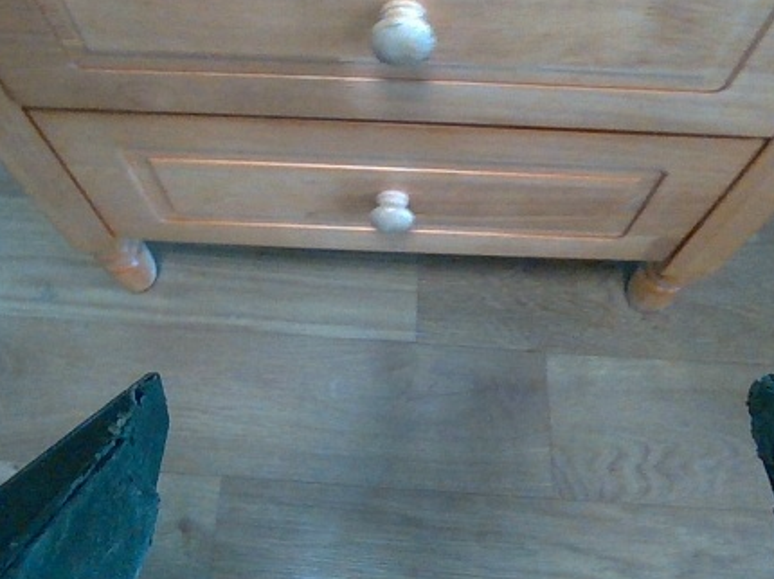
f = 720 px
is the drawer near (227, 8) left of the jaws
yep
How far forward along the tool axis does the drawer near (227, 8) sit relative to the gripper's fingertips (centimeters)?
21.8 cm
